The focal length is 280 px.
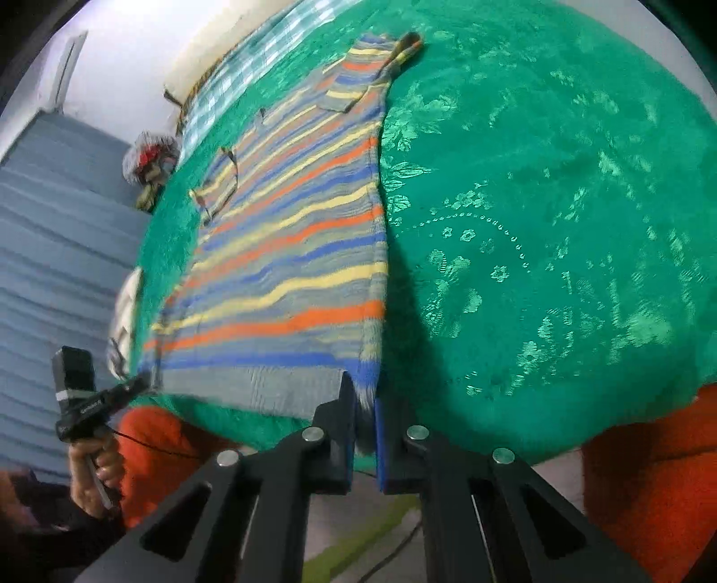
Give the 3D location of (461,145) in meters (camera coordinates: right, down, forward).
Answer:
(0.069, -0.110, 0.158)

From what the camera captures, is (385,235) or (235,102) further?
(235,102)

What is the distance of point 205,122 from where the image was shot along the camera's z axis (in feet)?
3.78

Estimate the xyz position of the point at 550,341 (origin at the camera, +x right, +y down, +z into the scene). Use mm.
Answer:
(87, 17, 104)

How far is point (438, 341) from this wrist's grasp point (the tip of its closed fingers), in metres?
0.04

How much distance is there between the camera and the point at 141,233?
1597 mm

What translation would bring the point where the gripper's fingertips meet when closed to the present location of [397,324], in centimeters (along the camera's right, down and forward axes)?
(1.9, -2.5, 2.7)

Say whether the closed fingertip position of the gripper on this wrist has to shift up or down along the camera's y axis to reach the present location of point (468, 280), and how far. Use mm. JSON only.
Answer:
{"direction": "up", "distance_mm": 49}

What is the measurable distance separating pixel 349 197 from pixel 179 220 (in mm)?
653

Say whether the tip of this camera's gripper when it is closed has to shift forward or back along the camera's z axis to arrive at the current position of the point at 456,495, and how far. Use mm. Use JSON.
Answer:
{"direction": "back", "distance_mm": 79}

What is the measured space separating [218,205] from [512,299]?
440 mm

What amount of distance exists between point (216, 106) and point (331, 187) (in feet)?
5.17

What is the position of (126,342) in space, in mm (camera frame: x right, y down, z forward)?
(-799, 128, 672)

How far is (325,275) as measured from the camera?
184 millimetres

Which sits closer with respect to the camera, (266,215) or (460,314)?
(460,314)

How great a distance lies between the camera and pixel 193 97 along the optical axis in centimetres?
119.7

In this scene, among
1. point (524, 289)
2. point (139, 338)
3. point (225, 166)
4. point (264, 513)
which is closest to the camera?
point (264, 513)

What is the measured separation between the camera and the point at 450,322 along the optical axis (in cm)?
13.8

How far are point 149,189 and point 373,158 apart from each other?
2518 millimetres

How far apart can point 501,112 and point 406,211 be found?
0.11m

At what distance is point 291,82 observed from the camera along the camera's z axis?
43.3 cm

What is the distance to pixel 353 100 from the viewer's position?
24.6 centimetres

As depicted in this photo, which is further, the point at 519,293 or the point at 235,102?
the point at 235,102

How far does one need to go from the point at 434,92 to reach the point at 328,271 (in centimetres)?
18.7

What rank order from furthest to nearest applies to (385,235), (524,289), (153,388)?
(153,388), (385,235), (524,289)

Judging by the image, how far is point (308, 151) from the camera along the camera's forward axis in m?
0.27

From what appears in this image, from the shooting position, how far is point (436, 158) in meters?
0.17
